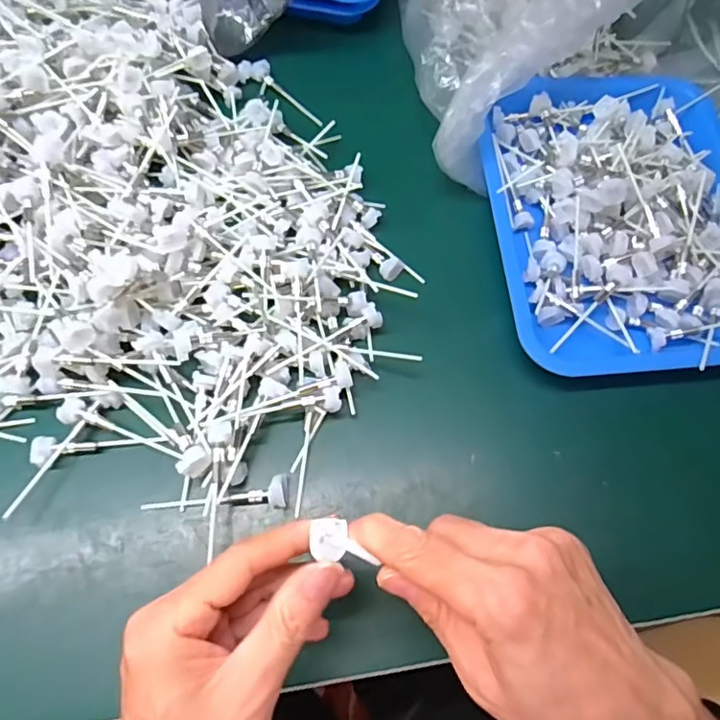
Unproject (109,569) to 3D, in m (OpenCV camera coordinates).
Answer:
(-0.143, 0.119, 0.352)

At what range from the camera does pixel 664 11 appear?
50.1 centimetres

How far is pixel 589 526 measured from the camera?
36.2 cm

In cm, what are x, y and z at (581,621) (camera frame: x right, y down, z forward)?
(8.6, 9.9, 21.7)

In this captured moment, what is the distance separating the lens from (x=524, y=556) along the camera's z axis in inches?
8.80

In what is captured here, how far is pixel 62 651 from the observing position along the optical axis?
0.335m

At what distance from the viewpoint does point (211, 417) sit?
1.241ft

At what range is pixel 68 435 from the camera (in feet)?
1.233

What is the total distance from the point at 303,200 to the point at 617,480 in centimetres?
30.9

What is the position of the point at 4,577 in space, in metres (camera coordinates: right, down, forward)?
(-0.202, 0.122, 0.355)

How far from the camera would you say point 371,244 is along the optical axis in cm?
43.1

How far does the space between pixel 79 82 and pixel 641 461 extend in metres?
0.506

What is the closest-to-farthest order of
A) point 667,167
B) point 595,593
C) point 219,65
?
1. point 595,593
2. point 667,167
3. point 219,65

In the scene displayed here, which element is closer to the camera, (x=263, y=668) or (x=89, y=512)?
(x=263, y=668)

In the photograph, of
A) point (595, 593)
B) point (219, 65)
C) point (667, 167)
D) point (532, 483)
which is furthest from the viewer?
point (219, 65)

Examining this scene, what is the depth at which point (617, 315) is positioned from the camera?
1.283 ft

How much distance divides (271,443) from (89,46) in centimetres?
34.1

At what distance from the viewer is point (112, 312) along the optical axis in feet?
1.226

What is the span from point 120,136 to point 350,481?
0.315 meters

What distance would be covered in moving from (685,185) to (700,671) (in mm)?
1009

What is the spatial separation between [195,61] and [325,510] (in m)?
0.380

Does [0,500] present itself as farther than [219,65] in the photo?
No
